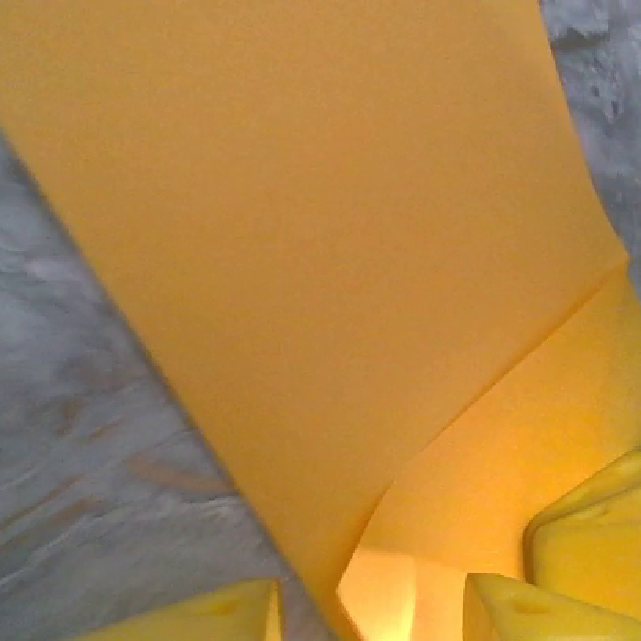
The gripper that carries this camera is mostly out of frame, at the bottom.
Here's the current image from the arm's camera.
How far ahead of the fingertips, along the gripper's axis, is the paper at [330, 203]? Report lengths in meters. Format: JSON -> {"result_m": 0.037}
